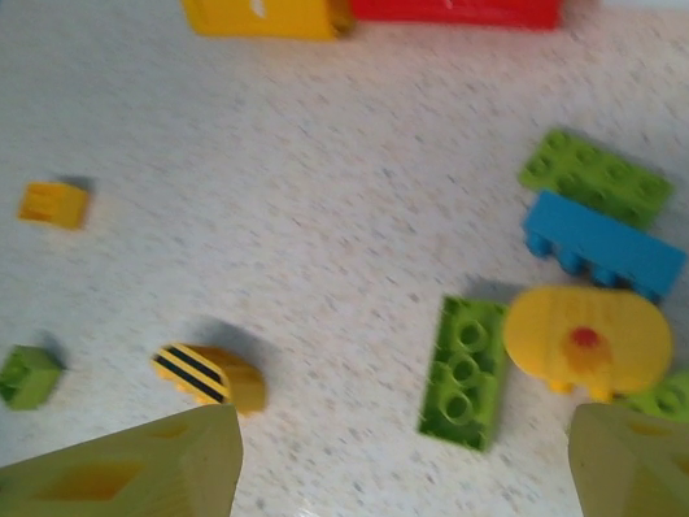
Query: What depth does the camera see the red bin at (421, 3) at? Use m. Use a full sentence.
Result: The red bin at (421, 3) has a depth from the camera of 0.269 meters.
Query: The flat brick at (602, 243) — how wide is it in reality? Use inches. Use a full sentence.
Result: To grasp the flat brick at (602, 243), the gripper must open about 1.0 inches.
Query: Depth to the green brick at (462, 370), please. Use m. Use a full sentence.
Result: The estimated depth of the green brick at (462, 370) from the camera is 0.226 meters.
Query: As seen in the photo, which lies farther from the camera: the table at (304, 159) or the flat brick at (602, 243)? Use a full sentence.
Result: Depth comparison of the table at (304, 159) and the flat brick at (602, 243): the farther is the table.
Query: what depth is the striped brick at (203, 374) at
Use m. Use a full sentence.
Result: Measured from the camera, the striped brick at (203, 374) is 0.267 meters away.
